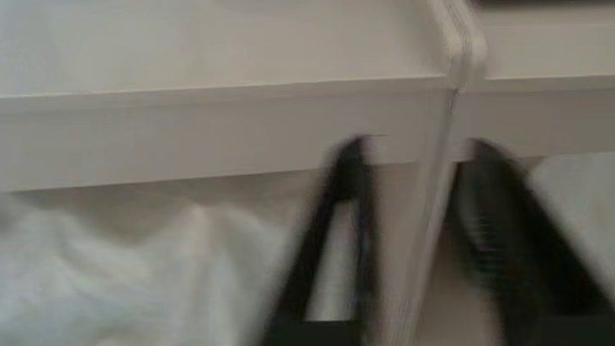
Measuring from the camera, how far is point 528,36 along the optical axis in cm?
46.8

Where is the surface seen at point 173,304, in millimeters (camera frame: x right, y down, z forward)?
(-175, 174, 746)

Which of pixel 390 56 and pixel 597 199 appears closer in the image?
pixel 390 56

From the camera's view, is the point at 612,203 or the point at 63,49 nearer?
the point at 63,49

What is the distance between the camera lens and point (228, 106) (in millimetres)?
429

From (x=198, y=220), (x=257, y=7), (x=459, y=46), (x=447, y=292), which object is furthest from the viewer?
(x=447, y=292)

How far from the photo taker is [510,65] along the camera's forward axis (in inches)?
17.27

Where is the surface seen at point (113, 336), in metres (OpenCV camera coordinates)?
(-0.265, 0.226, 0.784)

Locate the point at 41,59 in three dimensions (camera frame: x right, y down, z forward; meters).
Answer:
(-0.201, -0.087, 0.441)

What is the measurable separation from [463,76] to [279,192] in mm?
361

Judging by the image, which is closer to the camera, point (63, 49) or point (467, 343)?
point (63, 49)

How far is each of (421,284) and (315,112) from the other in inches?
12.42

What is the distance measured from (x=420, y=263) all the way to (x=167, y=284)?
1.094ft

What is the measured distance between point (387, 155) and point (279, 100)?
4.74 inches

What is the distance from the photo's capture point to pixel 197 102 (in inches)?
16.69

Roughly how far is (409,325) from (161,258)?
1.117 feet

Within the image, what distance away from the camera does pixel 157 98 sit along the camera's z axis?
0.418 meters

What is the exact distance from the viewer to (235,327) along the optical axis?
75.3 centimetres

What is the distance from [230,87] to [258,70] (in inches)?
1.10

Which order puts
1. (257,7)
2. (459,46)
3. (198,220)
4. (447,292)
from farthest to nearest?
(447,292), (198,220), (257,7), (459,46)

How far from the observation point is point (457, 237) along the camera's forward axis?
908mm

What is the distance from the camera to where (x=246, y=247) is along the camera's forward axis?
724mm

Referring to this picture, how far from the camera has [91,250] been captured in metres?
0.707
